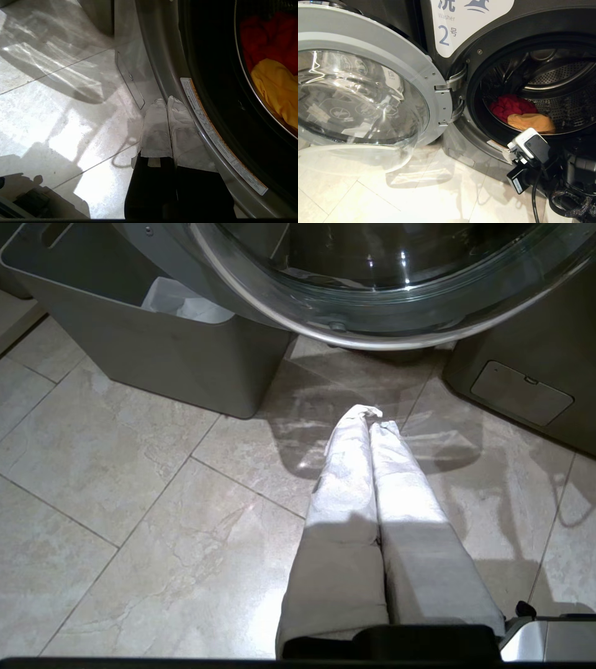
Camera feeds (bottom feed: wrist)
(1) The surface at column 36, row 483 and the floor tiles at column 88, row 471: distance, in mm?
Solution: 101 millimetres
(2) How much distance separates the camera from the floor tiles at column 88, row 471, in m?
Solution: 0.819 metres
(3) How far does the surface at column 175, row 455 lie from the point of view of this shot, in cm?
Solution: 81.8 centimetres
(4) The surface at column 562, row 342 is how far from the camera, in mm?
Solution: 595 millimetres
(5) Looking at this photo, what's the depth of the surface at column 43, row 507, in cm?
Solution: 79.6 centimetres
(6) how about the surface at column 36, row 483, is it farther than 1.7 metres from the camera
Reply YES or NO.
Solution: NO
